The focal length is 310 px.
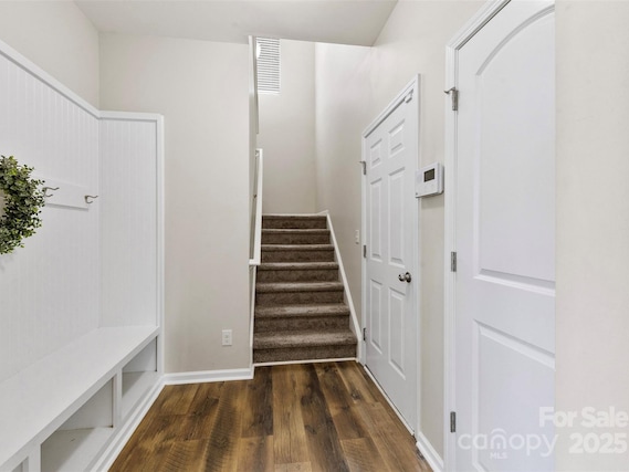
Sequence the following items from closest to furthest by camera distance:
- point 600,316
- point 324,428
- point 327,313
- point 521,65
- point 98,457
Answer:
point 600,316, point 521,65, point 98,457, point 324,428, point 327,313

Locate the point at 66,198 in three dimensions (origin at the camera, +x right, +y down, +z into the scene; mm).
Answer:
(-1498, -227, 1786)

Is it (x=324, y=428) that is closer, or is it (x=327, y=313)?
(x=324, y=428)

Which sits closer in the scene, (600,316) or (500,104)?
(600,316)

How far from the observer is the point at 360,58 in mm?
2699

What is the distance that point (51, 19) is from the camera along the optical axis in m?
1.68

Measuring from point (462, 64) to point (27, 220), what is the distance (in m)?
2.01

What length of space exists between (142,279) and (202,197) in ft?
2.47

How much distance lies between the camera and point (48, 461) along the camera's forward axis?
4.37 ft

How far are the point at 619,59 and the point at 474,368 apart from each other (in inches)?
46.9

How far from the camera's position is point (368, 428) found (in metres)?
1.79

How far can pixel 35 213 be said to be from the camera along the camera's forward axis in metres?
1.36

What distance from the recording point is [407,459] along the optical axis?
5.13 ft

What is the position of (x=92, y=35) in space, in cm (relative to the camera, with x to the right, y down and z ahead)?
(-157, -141, 209)

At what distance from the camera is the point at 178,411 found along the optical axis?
1915 millimetres

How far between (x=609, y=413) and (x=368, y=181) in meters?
2.20

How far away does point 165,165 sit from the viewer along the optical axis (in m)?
2.26

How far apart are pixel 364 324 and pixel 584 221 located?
7.49 feet

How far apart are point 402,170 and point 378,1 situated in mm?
1062

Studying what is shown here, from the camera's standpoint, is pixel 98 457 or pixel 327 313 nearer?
pixel 98 457

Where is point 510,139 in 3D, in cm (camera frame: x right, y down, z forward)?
(67, -33, 110)

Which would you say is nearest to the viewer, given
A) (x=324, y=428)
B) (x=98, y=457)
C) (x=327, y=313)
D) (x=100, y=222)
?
(x=98, y=457)

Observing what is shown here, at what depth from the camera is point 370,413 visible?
6.33 feet
